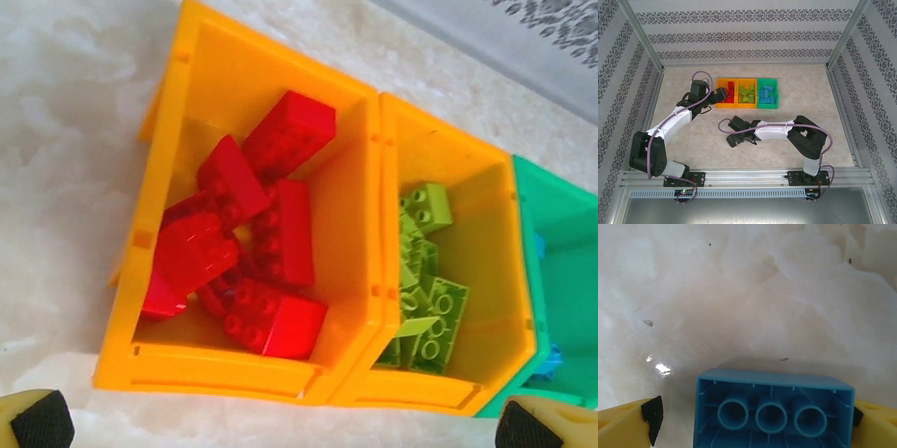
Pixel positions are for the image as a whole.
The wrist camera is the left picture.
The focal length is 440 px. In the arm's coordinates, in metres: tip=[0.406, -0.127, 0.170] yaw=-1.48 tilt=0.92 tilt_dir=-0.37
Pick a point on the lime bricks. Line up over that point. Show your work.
Lime bricks: at (430, 312)
Spot straight below the gripper: (126, 408)
Error right in the image ~ 0.166 m
Error up in the image ~ 0.059 m
Image right, in the arm's axes = (cos(yaw), sin(yaw)) = (cos(-1.48), sin(-1.48)) = (0.091, -0.996)
Image up, in the arm's axes = (-sin(yaw), cos(yaw)) = (0.996, 0.091)
Move = error right * image right + error up * image up = 0.166 * (0.091, -0.996) + 0.059 * (0.996, 0.091) = (0.074, -0.160) m
Target = tip + move = (0.406, -0.127) + (0.074, -0.160) = (0.480, -0.287) m
Distance to move = sqrt(0.074**2 + (-0.160)**2) = 0.176 m
Already lined up (within 0.02 m)? 0.176 >= 0.02, so no
